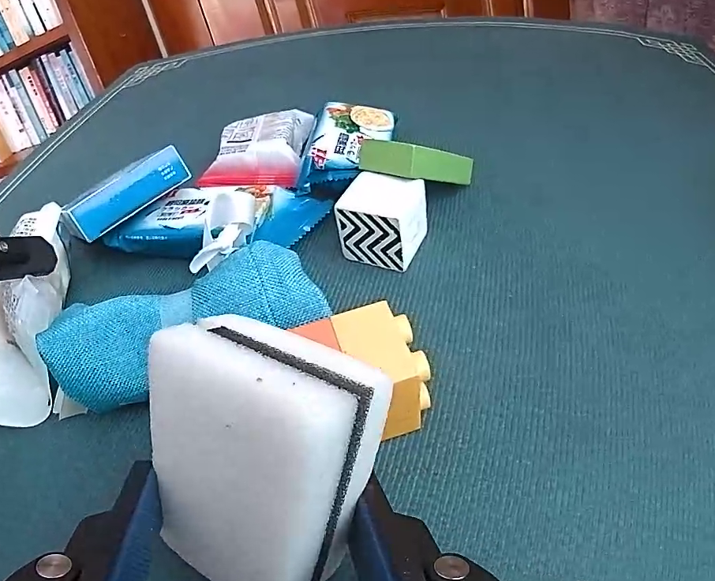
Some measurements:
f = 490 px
* **nearer item, the zigzag-patterned cube seen at <379, 223> vs the green table mat seen at <565, 404>:** The green table mat.
* **the white sponge seen at <249, 451>/the green block seen at <415, 163> farther from lens:** The green block.
* **camera-to-pixel <281, 240> distance:** 22.4 cm.
* **viewer distance to pixel <21, 151>:** 96.3 cm.
